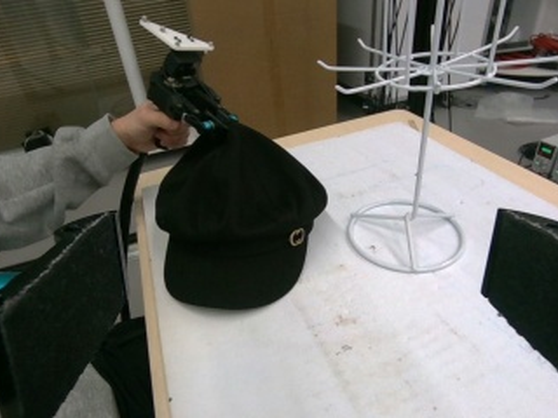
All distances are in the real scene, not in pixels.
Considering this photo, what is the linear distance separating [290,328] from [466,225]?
26.4 centimetres

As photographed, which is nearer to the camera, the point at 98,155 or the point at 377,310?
the point at 377,310

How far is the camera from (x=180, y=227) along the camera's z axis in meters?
0.403

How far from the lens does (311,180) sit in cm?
46.5

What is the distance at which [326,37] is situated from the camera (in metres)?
2.011

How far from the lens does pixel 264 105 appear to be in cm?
208.8

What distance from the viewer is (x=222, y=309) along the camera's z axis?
0.392m

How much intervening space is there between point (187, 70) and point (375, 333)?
1.293 ft

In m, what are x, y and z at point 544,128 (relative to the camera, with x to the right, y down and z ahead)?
(1.597, -0.489, 2.337)

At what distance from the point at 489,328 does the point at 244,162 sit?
0.988 feet

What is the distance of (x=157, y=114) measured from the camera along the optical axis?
48.4 cm

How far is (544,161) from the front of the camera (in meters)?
1.745

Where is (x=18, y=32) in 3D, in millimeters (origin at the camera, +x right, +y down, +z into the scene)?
(-1547, -1050, 2161)

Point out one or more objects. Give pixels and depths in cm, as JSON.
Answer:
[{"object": "small gold emblem", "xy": [297, 237], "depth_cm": 42.9}, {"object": "cap", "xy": [241, 227], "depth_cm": 39.6}]

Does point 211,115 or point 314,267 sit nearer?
point 314,267

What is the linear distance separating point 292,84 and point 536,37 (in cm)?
208.6

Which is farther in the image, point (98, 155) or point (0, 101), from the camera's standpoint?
point (0, 101)

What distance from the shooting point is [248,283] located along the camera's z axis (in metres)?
0.406
